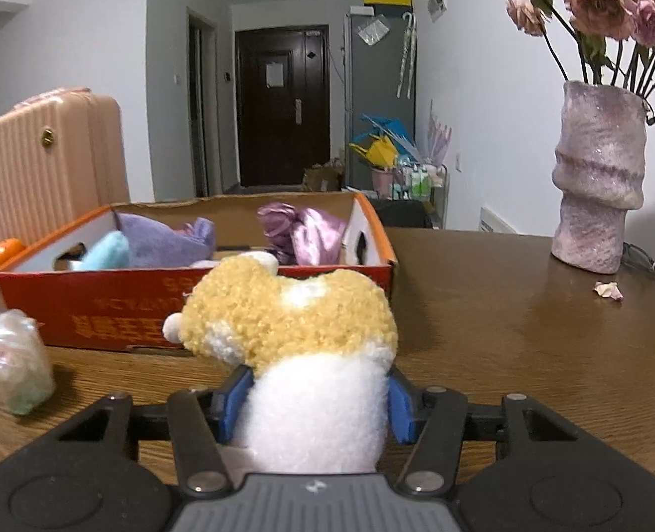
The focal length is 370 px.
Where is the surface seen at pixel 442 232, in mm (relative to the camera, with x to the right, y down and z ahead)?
(167, -50, 521)

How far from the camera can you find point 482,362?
241mm

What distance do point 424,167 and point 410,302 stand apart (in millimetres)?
1628

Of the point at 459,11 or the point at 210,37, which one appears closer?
the point at 459,11

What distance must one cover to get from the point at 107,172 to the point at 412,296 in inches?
17.82

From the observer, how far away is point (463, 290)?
1.136 ft

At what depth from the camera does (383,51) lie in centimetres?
249.5

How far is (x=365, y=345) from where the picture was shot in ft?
0.402

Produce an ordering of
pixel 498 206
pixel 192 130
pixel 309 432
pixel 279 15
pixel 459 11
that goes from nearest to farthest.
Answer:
pixel 309 432 < pixel 498 206 < pixel 459 11 < pixel 192 130 < pixel 279 15

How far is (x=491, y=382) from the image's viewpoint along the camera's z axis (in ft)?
0.723

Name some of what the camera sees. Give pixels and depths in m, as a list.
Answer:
- red cardboard box (116,319): 0.231 m
- fluffy yellow-and-white plush toy (296,324): 0.129 m

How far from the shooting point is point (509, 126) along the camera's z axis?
108.0 cm

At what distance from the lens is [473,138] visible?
1.441 m

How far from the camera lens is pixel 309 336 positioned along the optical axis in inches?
4.91

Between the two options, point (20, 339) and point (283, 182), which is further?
point (283, 182)

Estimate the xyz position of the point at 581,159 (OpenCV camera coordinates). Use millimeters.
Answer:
(303, -131, 355)

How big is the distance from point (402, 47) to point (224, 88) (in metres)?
2.283

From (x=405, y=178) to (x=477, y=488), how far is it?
192.4cm
